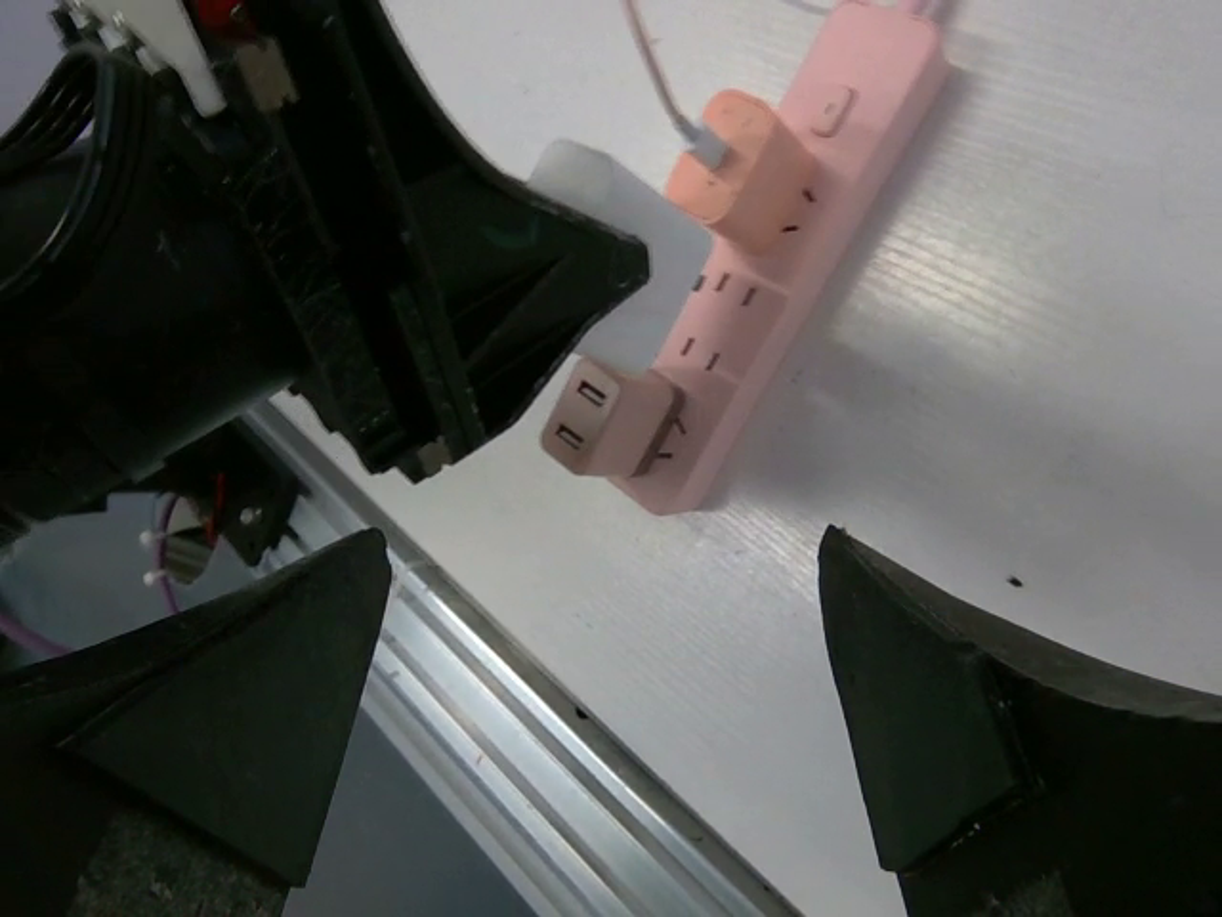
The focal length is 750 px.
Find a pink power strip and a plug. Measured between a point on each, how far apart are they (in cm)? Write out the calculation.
Pink power strip: pixel (795, 186), depth: about 26.6 cm
Plug: pixel (739, 199), depth: about 24.5 cm
Gap across the image: about 2.6 cm
Depth gap = 26.6 - 24.5 = 2.1 cm
Total distance = sqrt(gap across the image^2 + depth gap^2) = sqrt(2.6^2 + 2.1^2) = 3.3 cm
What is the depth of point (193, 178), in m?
0.12
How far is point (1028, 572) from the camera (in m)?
0.26
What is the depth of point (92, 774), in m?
0.07
